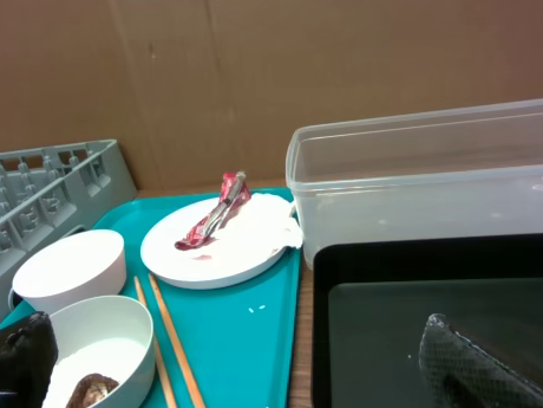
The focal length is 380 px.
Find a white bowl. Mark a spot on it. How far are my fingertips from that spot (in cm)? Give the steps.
Where the fingertips would meet: at (235, 334), depth ≈ 9.5 cm
White bowl: at (72, 272), depth ≈ 44.6 cm
Forward = object depth − fingertip depth = 44.6 − 9.5 = 35.1 cm
Right of the fingertips ≈ -19.1 cm
Down from the fingertips ≈ 5.7 cm
Straight-line distance = √(forward² + right² + down²) = √(35.1² + (-19.1)² + 5.7²) = 40.4 cm
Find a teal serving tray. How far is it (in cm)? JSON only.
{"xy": [233, 319], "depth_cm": 36.0}
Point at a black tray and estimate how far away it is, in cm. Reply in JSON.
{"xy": [524, 287], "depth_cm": 32.7}
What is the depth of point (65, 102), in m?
0.667
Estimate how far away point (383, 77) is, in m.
0.540
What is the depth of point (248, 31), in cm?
54.9
